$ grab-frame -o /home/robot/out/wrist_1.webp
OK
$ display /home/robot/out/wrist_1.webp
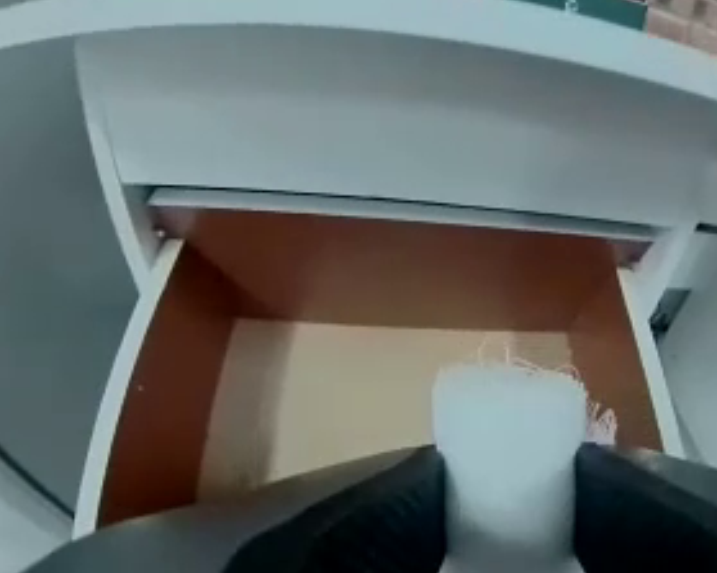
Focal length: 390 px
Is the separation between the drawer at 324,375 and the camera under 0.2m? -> no
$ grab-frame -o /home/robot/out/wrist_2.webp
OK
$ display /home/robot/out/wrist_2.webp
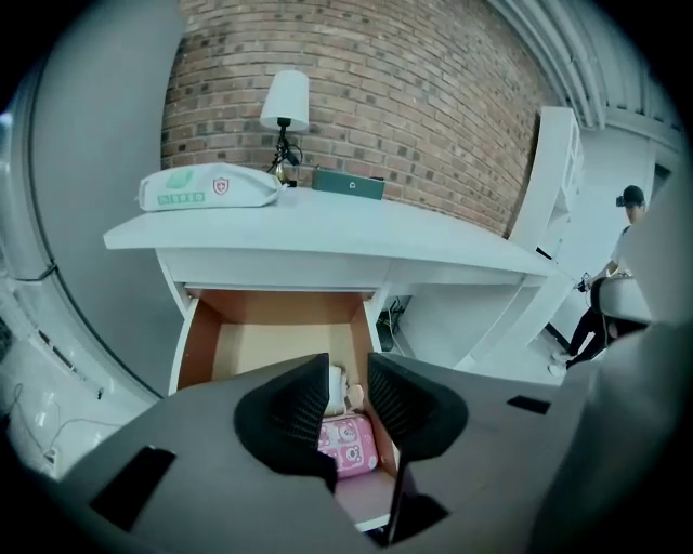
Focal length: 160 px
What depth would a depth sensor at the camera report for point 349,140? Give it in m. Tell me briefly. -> Its depth is about 0.567m.
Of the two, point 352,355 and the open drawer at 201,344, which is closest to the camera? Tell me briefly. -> The open drawer at 201,344 is in front.
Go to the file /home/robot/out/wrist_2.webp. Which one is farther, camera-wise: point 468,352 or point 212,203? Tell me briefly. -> Farther: point 468,352
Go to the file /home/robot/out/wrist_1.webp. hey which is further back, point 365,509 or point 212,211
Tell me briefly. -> Probably point 212,211.
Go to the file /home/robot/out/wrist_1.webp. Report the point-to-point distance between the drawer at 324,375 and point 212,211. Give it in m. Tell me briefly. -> Approximately 0.149m.
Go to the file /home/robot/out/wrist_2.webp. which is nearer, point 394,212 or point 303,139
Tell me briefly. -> Looks like point 394,212.
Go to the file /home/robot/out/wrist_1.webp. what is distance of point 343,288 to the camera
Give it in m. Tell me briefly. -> Looks like 0.288m.
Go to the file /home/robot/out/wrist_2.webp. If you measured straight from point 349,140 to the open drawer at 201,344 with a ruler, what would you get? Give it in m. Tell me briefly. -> Best guess: 0.813m.
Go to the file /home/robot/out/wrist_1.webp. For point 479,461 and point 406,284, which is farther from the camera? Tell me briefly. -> I think point 406,284.
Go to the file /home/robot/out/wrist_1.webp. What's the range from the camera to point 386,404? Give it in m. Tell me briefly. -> Point 386,404 sits about 0.292m away.
